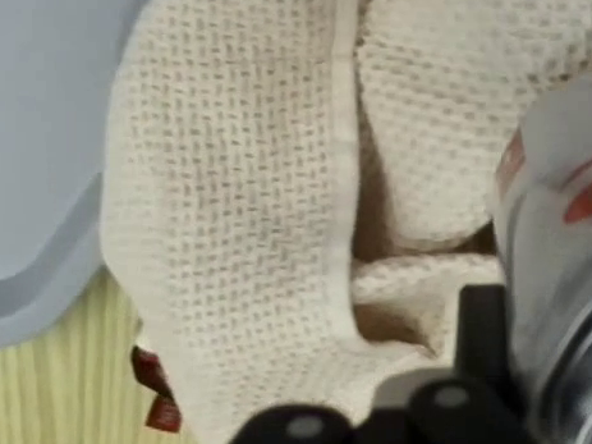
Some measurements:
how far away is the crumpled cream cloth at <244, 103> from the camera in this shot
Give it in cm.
Estimated at 28.4 centimeters.
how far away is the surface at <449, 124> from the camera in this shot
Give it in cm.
Estimated at 25.4 centimeters.
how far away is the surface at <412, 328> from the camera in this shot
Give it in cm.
Estimated at 31.7 centimeters.
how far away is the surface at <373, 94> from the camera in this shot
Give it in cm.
Estimated at 28.1 centimeters.
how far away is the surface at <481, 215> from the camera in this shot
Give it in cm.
Estimated at 26.0 centimeters.
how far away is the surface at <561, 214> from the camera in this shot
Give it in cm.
Estimated at 15.3 centimeters.
